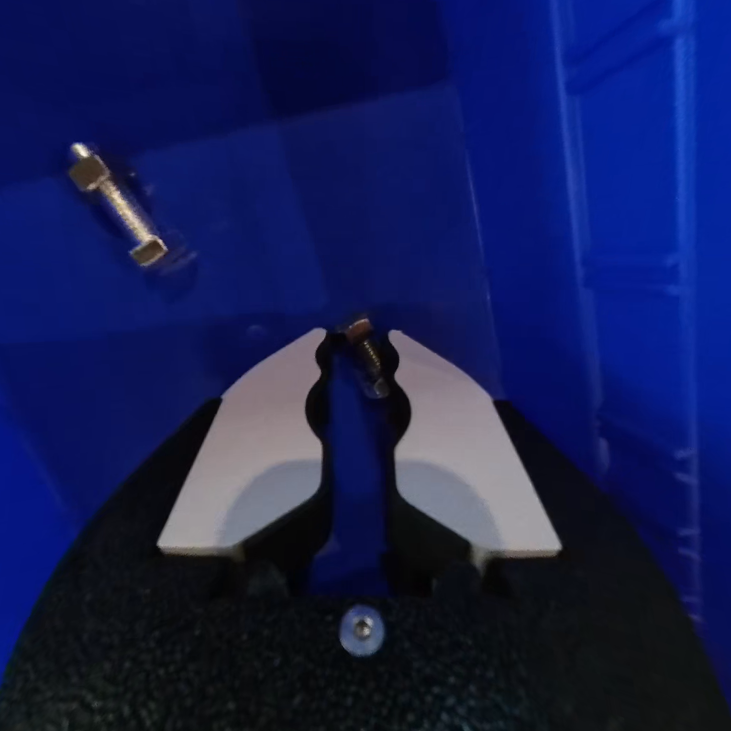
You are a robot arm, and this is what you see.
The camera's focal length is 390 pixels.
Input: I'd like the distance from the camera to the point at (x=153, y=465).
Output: 7.7 cm
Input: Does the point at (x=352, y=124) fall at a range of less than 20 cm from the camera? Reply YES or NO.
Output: YES
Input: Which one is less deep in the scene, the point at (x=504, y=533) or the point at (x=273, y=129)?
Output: The point at (x=504, y=533)
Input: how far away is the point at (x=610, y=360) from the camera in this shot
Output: 11.1 cm
